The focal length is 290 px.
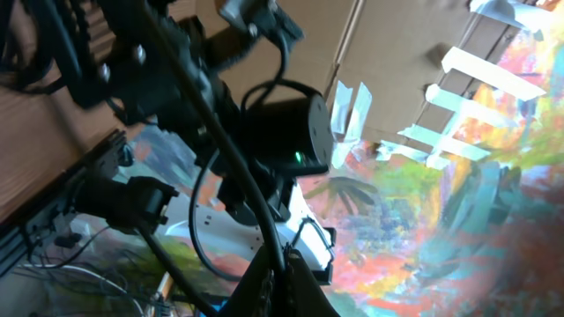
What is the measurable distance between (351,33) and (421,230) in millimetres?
874

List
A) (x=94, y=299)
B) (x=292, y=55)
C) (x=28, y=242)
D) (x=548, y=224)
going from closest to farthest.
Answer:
(x=28, y=242) → (x=292, y=55) → (x=548, y=224) → (x=94, y=299)

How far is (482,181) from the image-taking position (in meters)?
1.037

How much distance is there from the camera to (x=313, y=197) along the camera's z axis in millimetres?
1167

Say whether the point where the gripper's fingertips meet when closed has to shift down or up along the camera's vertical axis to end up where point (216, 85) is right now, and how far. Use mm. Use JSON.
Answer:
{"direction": "up", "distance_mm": 88}

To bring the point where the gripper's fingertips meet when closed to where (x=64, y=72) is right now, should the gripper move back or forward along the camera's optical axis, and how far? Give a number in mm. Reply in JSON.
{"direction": "forward", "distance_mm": 47}

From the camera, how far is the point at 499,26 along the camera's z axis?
0.744 m

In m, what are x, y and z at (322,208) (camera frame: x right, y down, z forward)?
(0.163, 0.206, 1.199)

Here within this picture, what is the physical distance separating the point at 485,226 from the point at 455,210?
164 mm

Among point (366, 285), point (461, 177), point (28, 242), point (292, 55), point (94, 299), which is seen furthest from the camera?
point (366, 285)

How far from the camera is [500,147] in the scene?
0.949m

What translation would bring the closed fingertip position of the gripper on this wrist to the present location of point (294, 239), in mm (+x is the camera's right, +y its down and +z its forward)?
(17, 76, 296)

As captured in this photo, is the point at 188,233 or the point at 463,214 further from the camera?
the point at 463,214

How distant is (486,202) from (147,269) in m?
1.624

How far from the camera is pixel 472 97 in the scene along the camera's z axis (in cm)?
86.1

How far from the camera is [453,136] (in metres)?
0.946

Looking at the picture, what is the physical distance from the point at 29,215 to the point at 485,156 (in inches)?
47.09

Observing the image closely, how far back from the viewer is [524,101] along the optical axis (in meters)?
0.852

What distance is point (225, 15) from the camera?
18.2 cm

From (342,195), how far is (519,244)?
2.604 ft

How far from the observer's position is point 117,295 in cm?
122.0

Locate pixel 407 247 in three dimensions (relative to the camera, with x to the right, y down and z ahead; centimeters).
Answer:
(56.1, 40.1, 128.3)

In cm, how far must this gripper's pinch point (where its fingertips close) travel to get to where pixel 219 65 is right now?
15.3

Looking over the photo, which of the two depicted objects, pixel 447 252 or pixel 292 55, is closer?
pixel 292 55

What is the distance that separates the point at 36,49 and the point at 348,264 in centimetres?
138.1

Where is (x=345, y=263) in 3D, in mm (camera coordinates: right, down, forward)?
(302, 511, 1392)

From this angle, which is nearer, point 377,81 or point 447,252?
point 377,81
